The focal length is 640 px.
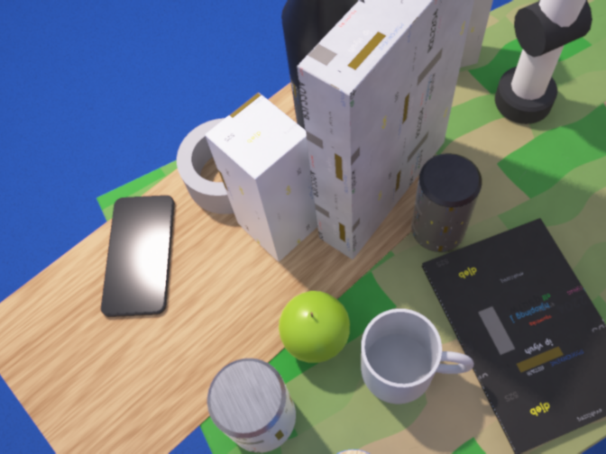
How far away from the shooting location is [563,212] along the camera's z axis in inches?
30.43

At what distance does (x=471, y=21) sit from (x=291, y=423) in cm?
53.7

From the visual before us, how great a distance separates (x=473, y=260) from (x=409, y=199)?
11.3 centimetres

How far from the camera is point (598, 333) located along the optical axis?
69.4cm

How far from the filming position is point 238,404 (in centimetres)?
59.2

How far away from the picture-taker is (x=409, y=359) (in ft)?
2.309

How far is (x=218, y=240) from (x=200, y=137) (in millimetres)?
131

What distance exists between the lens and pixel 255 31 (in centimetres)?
184.5

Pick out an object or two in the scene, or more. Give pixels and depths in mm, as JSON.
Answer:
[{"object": "book", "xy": [532, 335], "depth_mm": 699}, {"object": "box", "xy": [378, 108], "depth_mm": 552}, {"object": "can", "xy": [252, 404], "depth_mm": 591}]

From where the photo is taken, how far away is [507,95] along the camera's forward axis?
81.4 centimetres

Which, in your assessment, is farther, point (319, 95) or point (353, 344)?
point (353, 344)

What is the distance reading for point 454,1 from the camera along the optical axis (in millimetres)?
564

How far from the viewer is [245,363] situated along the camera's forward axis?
60.9cm

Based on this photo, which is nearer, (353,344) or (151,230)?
(353,344)

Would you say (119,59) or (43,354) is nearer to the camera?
(43,354)

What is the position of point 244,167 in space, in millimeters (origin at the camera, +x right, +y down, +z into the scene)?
(-54, -56, 603)

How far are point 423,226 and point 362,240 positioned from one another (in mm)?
75

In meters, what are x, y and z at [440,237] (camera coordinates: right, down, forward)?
(0.156, 0.012, 0.720)
